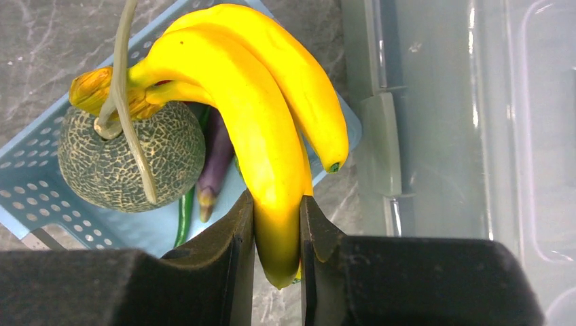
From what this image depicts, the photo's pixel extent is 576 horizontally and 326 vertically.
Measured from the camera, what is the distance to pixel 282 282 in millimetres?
138

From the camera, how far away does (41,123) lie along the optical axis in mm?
248

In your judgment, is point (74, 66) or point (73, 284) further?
point (74, 66)

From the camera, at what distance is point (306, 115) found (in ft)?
0.49

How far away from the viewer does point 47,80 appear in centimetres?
32.1

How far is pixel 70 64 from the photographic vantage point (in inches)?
12.76

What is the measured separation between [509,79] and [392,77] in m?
0.09

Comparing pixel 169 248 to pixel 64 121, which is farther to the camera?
pixel 169 248

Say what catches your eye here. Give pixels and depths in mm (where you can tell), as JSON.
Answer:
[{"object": "netted melon", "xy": [128, 159]}, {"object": "light-blue basket", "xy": [41, 197], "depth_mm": 283}]

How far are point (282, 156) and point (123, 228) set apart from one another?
0.29 meters

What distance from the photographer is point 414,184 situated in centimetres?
24.4

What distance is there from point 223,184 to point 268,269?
0.23m

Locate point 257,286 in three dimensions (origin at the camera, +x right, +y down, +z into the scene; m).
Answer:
(-0.045, 0.160, 0.375)

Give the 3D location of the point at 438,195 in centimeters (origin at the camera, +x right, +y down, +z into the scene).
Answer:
(10.8, 2.5, 21.9)

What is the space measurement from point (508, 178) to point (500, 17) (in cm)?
9.7

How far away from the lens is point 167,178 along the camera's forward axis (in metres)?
0.25

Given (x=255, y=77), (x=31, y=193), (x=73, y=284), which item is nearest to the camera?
(x=73, y=284)

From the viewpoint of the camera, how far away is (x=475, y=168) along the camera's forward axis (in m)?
0.18
